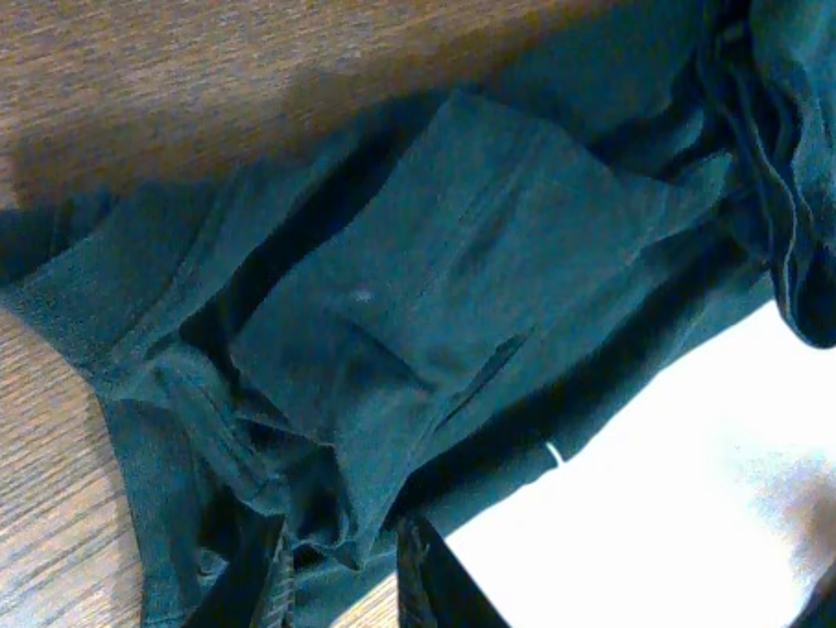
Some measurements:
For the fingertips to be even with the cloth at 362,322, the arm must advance 6 centimeters.
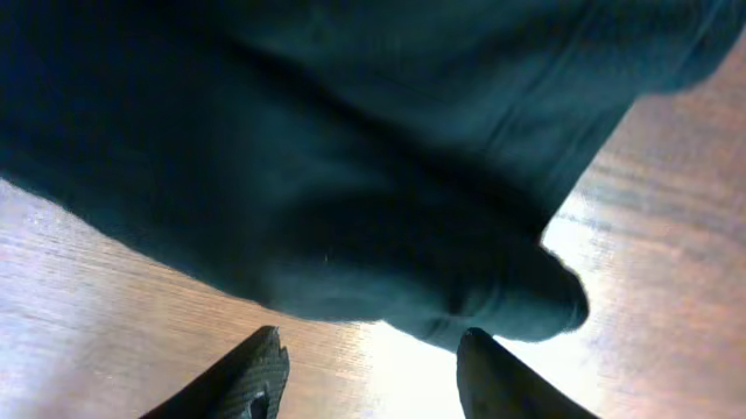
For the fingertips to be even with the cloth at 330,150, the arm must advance 4 centimeters.
